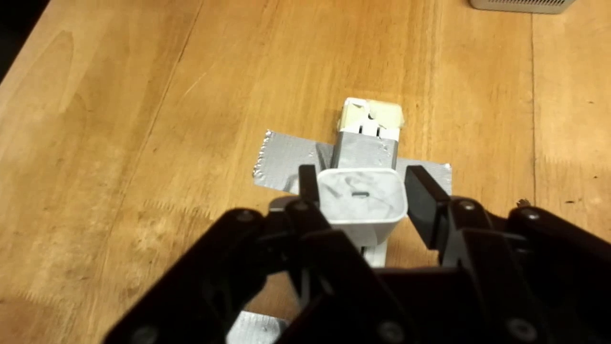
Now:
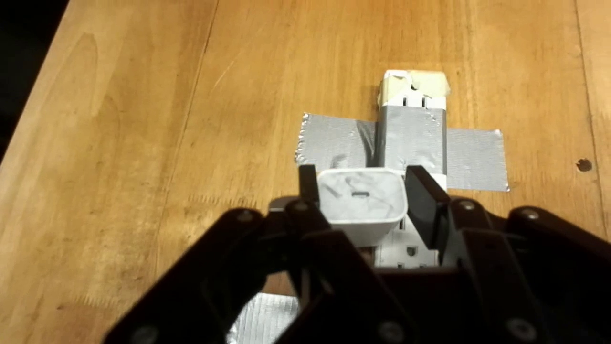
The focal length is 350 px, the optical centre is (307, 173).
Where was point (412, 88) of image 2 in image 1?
[369, 117]
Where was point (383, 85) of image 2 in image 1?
[343, 111]
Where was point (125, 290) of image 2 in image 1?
[68, 289]
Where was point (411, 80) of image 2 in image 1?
[369, 109]
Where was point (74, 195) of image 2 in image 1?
[30, 189]
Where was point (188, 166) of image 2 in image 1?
[148, 172]
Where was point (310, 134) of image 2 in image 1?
[270, 150]
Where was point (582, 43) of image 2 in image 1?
[534, 89]
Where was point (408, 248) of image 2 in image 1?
hidden
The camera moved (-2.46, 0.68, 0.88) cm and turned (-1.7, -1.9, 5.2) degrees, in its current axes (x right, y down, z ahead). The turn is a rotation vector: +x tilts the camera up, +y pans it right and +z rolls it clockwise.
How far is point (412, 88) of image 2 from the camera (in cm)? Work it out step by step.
In image 1: (369, 117)
Lens distortion: small
With the camera's turn undone = (369, 117) rotated by (1.7, 1.9, -5.2) degrees = (376, 100)
Parallax in x = 376 − 412 = -36 px
Pixels from centre = 376 − 307 = 69 px
Depth = (focal length × move right − pixels from centre × move ahead) / parallax = (350 × (-2.46) − 69 × 0.88) / (-36) = (-861 − 60.72) / (-36) = -921.72 / (-36) = 25.6 cm
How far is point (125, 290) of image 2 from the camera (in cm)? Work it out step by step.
In image 1: (68, 289)
Lens distortion: small
With the camera's turn undone = (68, 289) rotated by (1.7, 1.9, -5.2) degrees = (97, 295)
Parallax in x = 97 − 125 = -28 px
Pixels from centre = 97 − 307 = -210 px
Depth = (focal length × move right − pixels from centre × move ahead) / parallax = (350 × (-2.46) − (-210) × 0.88) / (-28) = (-861 − (-184.8)) / (-28) = -676.2 / (-28) = 24.2 cm
